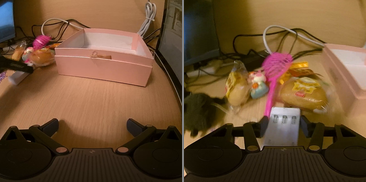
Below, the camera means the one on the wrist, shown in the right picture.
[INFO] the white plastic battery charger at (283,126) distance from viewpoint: 13 cm
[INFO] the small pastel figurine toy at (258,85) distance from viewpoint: 21 cm
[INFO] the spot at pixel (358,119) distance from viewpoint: 14 cm
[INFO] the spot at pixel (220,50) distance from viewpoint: 21 cm
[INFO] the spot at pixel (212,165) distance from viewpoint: 4 cm
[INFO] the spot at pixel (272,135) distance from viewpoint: 13 cm
